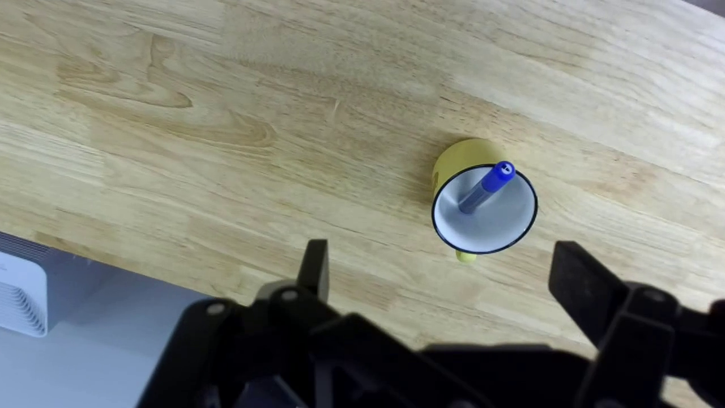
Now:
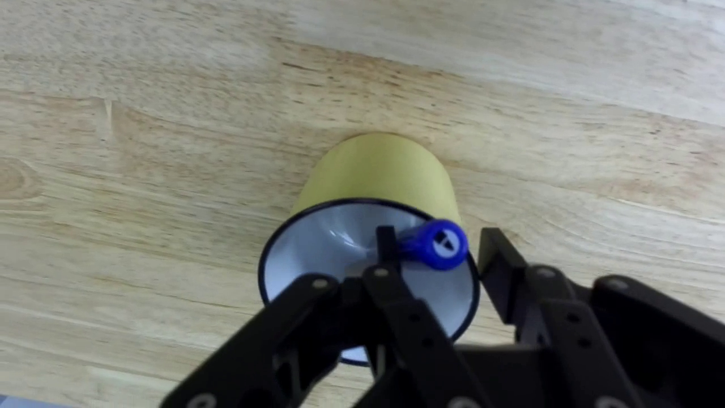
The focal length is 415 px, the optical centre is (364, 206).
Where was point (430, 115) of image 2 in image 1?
[507, 134]
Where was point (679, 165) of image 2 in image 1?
[626, 178]
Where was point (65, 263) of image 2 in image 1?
[263, 190]
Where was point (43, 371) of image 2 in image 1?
[206, 265]
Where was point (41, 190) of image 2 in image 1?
[273, 143]
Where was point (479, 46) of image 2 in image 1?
[540, 105]
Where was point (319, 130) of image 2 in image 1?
[447, 133]
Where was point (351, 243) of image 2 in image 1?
[451, 200]
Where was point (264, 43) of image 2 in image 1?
[434, 85]
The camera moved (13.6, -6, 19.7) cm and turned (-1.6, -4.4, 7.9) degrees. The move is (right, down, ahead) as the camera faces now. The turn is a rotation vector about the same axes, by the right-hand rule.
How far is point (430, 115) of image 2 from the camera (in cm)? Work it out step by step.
Same point in image 1: (507, 134)
Lens distortion: small
With the camera's turn undone = (507, 134) rotated by (1.6, 4.4, -7.9) degrees = (532, 98)
Disparity in x = 532 - 430 = 102 px
Pixels from centre = 532 - 364 = 168 px
Depth = (focal length * move right - pixels from centre * move ahead) / disparity = (415 * 13.6 - 168 * 19.7) / 102 = (5644 - 3309.6) / 102 = 2334.4 / 102 = 22.9 cm
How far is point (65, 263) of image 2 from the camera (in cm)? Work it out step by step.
Same point in image 1: (263, 190)
Lens distortion: small
With the camera's turn undone = (263, 190) rotated by (1.6, 4.4, -7.9) degrees = (294, 190)
Disparity in x = 294 - 65 = 229 px
Pixels from centre = 294 - 364 = -70 px
Depth = (focal length * move right - pixels from centre * move ahead) / disparity = (415 * 13.6 - (-70) * 19.7) / 229 = (5644 - (-1379)) / 229 = 7023 / 229 = 30.7 cm
